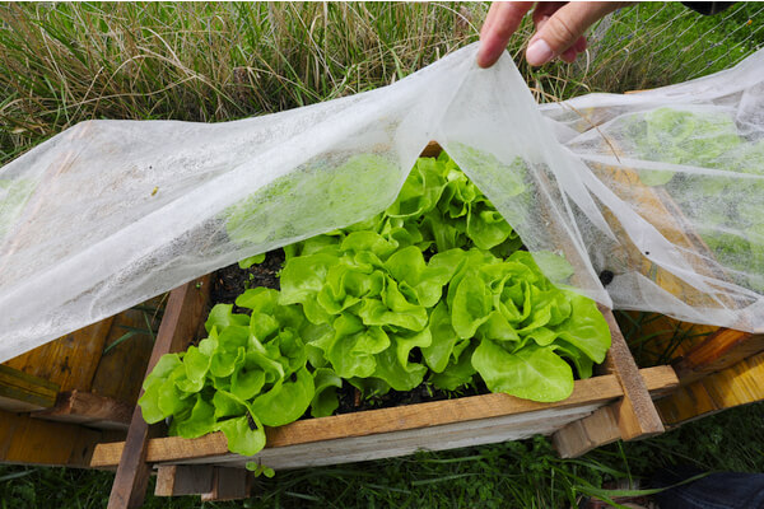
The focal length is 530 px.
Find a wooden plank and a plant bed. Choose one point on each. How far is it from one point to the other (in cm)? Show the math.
Wooden plank: at (387, 418), depth ~ 66.0 cm
Plant bed: at (397, 425), depth ~ 65.8 cm
Offset in the image plane ~ 1.5 cm
Depth offset = 66.0 - 65.8 = 0.2 cm
Straight-line distance = sqrt(offset in the image plane**2 + depth offset**2) = sqrt(1.5**2 + 0.2**2) = 1.5 cm
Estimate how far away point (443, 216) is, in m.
0.826
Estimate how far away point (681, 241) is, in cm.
71.3
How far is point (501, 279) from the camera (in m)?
0.690
